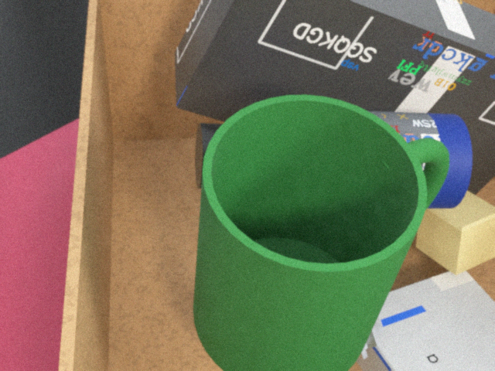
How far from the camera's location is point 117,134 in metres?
0.53

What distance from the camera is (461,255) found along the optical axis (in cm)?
39.9

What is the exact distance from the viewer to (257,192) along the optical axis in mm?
331

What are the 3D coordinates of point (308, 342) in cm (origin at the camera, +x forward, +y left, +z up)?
(28.3, -2.3, -5.8)

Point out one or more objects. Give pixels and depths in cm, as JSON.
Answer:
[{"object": "mug", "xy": [306, 211], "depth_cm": 34.5}]

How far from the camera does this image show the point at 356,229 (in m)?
0.33

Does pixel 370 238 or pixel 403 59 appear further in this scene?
pixel 403 59

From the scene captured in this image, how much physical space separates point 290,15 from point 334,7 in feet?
0.07

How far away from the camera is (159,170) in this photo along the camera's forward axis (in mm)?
509

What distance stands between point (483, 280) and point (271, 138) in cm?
20.0

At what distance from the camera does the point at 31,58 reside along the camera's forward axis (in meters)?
2.02

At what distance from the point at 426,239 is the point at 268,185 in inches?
4.99

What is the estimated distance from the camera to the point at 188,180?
1.647 feet

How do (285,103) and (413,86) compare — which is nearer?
(285,103)

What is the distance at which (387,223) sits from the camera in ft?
1.00

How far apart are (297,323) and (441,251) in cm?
16.2

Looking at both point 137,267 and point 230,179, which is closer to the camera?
point 230,179

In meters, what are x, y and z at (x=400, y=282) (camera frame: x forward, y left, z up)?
(0.439, -0.087, -0.055)
